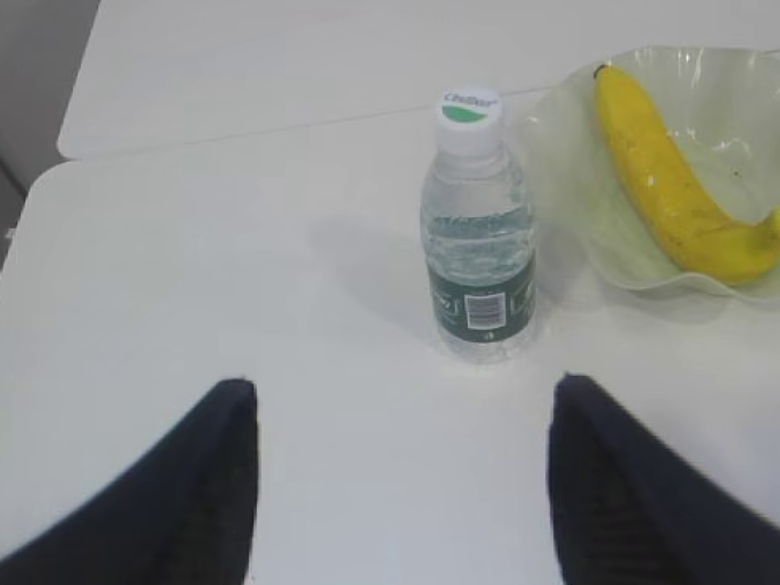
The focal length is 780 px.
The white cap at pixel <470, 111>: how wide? About 27 mm.
